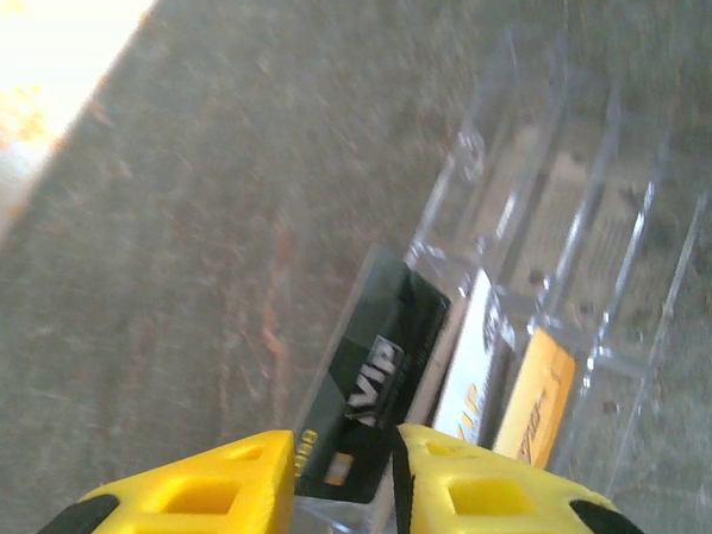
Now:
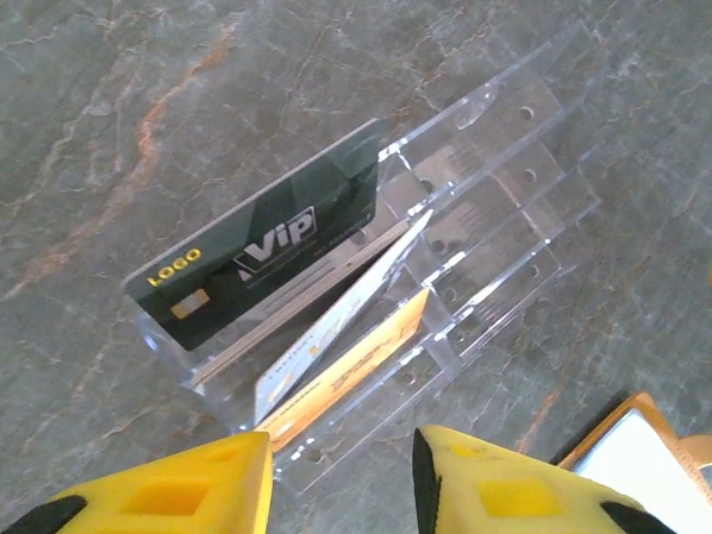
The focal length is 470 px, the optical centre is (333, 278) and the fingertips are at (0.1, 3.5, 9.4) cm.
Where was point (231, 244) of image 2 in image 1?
[334, 407]
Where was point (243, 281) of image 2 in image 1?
[370, 425]
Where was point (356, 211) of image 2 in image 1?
[426, 310]
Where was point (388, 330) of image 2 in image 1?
[533, 382]
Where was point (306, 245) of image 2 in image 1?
[403, 364]
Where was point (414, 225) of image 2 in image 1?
[475, 292]
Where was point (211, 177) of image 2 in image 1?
[329, 338]
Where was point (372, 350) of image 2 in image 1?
[532, 409]
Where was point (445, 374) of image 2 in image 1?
[649, 380]
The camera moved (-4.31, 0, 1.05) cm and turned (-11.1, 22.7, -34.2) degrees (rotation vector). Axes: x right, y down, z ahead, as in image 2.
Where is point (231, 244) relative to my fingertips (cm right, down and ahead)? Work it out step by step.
In image 1: (334, 407)
Lens distortion: small
Without the rotation = (334, 407) rotated by (11.1, -22.7, 34.2) degrees = (98, 245)
Shift in x = 98 - 231 = -133 px
Pixels from centre = 98 - 333 = -235 px
Depth = (focal length · move right - pixels from centre · move ahead) / shift = (470 · (-4.31) - (-235) · 1.05) / (-133) = (-2025.7 - (-246.75)) / (-133) = -1778.95 / (-133) = 13.4 cm
Right of the camera = (x - centre x) · depth / focal length = (231 - 333) · 13.4 / 470 = -2.9 cm
Down from the camera = (y - centre y) · depth / focal length = (244 - 278) · 13.4 / 470 = -1.0 cm
From the fingertips = (right, down, depth) - fingertips = (-2.9, -1.0, 13.4) - (0.1, 3.5, 9.4) = (-3.0, -4.5, 4.0) cm
Between the fingers? no
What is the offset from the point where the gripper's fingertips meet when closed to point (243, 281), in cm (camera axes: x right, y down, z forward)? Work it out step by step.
In image 1: (370, 425)
Lens distortion: small
Without the rotation = (370, 425) rotated by (11.1, -22.7, 34.2) degrees = (124, 280)
Shift in x = 124 - 243 = -119 px
Pixels from centre = 124 - 333 = -209 px
Depth = (focal length · move right - pixels from centre · move ahead) / shift = (470 · (-4.31) - (-209) · 1.05) / (-119) = (-2025.7 - (-219.45)) / (-119) = -1806.25 / (-119) = 15.2 cm
Right of the camera = (x - centre x) · depth / focal length = (243 - 333) · 15.2 / 470 = -2.9 cm
Down from the camera = (y - centre y) · depth / focal length = (281 - 278) · 15.2 / 470 = 0.1 cm
From the fingertips = (right, down, depth) - fingertips = (-2.9, 0.1, 15.2) - (0.1, 3.5, 9.4) = (-3.0, -3.4, 5.8) cm
Between the fingers? no
